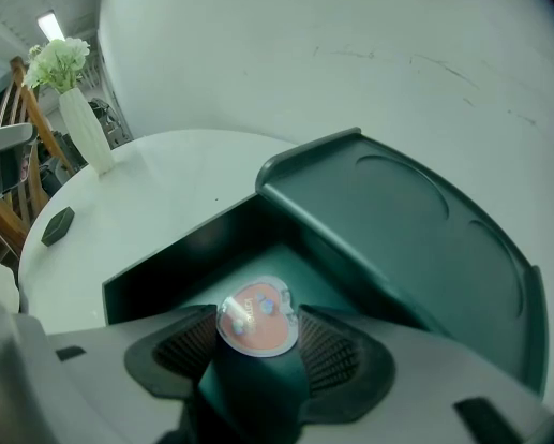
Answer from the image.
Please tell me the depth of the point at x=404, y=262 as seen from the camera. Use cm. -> 6.8 centimeters.
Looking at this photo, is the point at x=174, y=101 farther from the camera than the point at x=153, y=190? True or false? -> True.
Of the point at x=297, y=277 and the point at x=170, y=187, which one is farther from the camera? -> The point at x=170, y=187.
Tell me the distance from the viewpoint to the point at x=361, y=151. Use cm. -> 13.5 centimeters.
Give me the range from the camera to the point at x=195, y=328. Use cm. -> 6.6 centimeters.
